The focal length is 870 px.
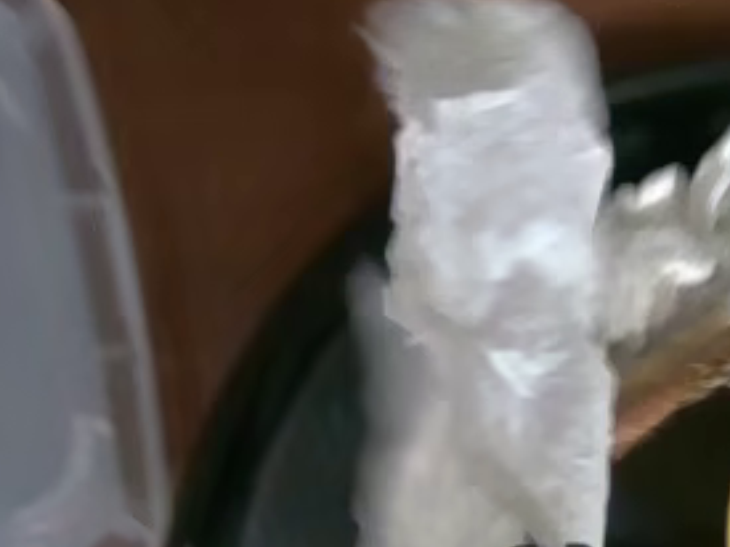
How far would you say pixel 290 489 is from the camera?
273 mm

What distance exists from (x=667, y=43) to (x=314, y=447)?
0.534ft

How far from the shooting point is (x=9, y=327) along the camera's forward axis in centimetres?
28.7

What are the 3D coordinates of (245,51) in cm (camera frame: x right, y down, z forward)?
(-3.5, -6.8, 28.0)

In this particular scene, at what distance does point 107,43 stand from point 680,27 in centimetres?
17.6

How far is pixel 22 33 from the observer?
291 millimetres

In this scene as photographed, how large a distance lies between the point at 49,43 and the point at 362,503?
0.17 m

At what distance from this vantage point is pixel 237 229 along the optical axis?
28.0cm

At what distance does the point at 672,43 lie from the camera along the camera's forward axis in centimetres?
24.8

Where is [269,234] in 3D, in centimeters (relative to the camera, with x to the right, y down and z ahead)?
(-2.8, -1.2, 27.8)

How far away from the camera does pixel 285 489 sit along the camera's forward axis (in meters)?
0.27

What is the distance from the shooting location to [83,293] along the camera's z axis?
28.5 cm

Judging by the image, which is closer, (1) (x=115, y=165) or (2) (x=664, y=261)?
(2) (x=664, y=261)

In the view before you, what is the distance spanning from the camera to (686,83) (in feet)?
0.76

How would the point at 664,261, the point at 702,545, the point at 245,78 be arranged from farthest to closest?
1. the point at 245,78
2. the point at 702,545
3. the point at 664,261

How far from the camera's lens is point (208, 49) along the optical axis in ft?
0.93

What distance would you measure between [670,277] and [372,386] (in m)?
0.10

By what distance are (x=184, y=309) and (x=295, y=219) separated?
0.147 ft

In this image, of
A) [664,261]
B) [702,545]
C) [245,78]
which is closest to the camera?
[664,261]

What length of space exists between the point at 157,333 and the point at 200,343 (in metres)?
0.01

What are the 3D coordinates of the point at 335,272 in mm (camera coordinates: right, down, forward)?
(-7, 0, 256)

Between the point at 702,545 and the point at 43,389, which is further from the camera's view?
the point at 43,389

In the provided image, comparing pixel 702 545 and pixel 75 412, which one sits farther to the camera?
pixel 75 412
